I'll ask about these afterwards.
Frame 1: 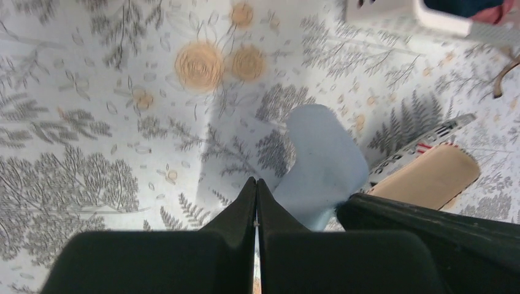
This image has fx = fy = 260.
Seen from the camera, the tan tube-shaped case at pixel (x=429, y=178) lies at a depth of 12.8 inches.
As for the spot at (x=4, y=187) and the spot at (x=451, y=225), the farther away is the spot at (x=4, y=187).
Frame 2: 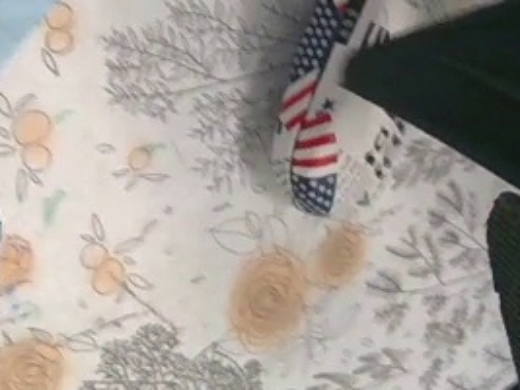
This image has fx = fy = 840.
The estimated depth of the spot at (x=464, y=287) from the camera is 17.2 inches.
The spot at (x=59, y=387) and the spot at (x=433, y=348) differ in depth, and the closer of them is the spot at (x=59, y=387).
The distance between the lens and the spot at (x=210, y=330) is 13.0 inches.
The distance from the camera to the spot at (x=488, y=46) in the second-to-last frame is 13.5 inches.
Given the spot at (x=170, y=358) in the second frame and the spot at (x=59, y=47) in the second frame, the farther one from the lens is the spot at (x=170, y=358) in the second frame.
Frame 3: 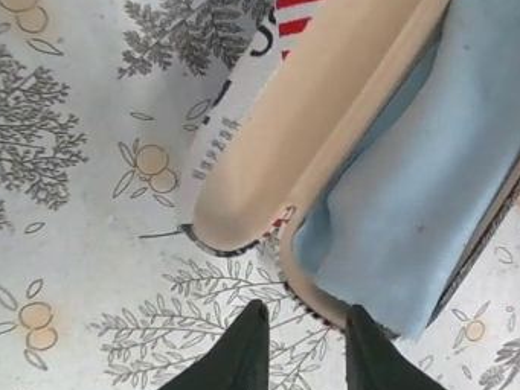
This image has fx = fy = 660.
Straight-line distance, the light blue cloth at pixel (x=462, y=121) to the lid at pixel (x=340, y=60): 1.8 inches.
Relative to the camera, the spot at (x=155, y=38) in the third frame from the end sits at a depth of 7.7 inches.
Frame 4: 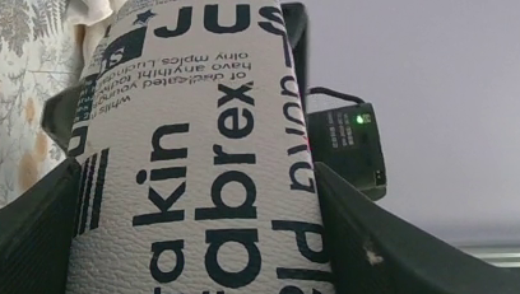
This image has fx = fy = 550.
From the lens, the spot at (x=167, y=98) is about 5.3 inches away.
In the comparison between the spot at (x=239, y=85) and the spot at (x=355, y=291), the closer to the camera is the spot at (x=355, y=291).
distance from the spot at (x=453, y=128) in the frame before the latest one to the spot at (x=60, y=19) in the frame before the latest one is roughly 4.8 inches
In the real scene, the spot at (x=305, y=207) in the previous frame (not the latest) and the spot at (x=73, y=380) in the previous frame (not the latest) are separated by 3.8 inches, point to point.
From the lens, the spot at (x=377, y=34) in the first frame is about 10.7 inches away.
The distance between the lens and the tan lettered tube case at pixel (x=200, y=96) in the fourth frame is 5.2 inches.
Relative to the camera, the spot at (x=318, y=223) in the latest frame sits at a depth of 4.8 inches.
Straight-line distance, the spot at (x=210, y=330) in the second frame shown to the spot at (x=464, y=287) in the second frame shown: 6.4 inches.
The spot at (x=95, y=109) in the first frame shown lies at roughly 7.5 inches from the camera.
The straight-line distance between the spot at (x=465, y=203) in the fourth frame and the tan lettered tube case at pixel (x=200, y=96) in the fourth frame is 32.1 inches.
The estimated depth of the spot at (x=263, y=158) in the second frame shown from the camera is 13.0 inches.
